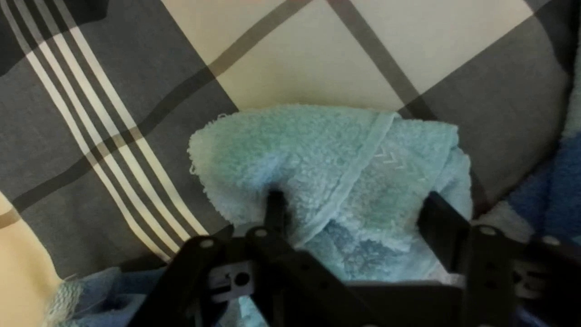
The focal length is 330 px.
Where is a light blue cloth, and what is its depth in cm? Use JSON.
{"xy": [335, 168], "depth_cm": 15.0}
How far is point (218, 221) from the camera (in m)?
0.20
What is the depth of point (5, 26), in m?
0.21
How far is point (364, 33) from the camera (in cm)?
18.1
